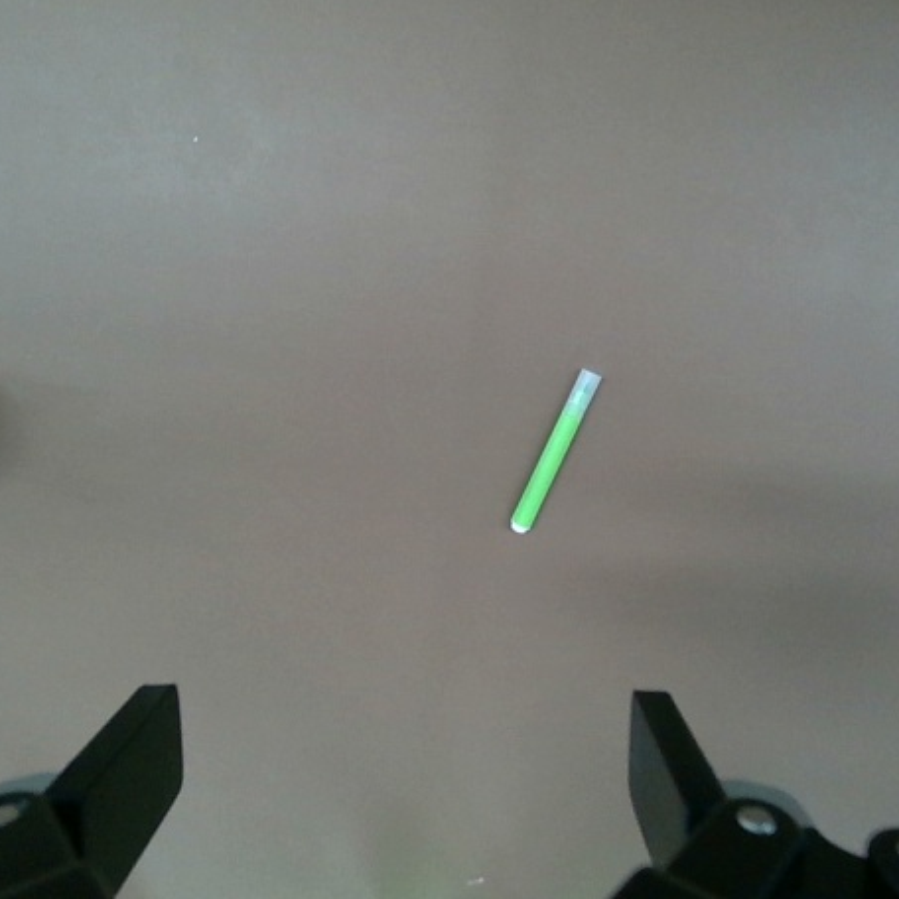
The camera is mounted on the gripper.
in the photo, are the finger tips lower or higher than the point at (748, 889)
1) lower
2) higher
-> 2)
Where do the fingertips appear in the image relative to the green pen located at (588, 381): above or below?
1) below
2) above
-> 1)
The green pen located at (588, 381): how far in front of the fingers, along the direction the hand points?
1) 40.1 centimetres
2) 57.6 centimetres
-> 1)
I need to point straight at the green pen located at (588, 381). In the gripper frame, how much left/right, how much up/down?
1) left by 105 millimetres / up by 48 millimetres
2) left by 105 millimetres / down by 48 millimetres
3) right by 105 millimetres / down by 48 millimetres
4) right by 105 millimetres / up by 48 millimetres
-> 4)
